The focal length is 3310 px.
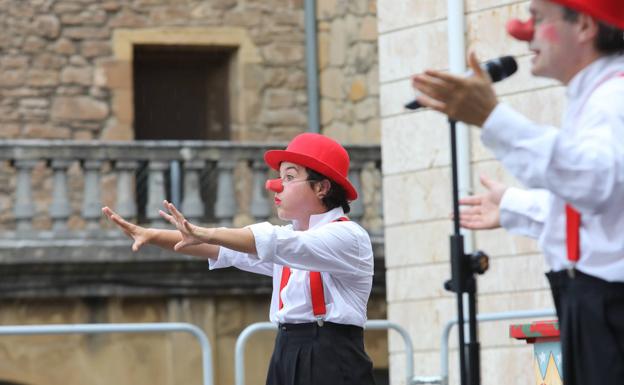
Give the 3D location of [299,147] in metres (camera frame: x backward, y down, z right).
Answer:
(-11.22, -0.15, -0.04)

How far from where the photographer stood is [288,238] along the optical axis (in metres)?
10.1

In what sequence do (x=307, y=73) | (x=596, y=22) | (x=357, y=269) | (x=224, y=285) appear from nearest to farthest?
1. (x=596, y=22)
2. (x=357, y=269)
3. (x=224, y=285)
4. (x=307, y=73)

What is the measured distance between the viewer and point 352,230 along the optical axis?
10852 mm

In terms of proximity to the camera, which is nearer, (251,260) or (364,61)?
(251,260)

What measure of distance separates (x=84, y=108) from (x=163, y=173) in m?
3.76

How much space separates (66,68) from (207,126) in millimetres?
1939

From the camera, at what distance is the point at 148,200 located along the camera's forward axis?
27.6 meters

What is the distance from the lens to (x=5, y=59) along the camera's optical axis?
102 ft

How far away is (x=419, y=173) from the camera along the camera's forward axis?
1866 cm

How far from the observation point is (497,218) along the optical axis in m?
7.94

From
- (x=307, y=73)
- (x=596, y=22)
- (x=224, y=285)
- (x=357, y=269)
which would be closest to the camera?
(x=596, y=22)

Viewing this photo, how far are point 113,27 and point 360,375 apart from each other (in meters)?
20.9

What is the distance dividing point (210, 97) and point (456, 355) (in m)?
15.4

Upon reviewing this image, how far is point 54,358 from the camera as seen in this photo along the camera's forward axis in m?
26.7

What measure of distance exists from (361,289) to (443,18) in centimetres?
748

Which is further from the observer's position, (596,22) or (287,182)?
(287,182)

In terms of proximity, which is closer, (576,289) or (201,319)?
(576,289)

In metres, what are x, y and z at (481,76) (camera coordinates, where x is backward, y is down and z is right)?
(-7.06, -0.25, 0.36)

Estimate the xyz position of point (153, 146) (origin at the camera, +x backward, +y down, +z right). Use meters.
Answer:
(-27.67, -0.38, -1.33)

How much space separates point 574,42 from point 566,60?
0.14ft

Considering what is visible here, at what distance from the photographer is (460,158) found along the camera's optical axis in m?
17.9

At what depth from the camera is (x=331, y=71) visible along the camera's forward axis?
32.0 metres
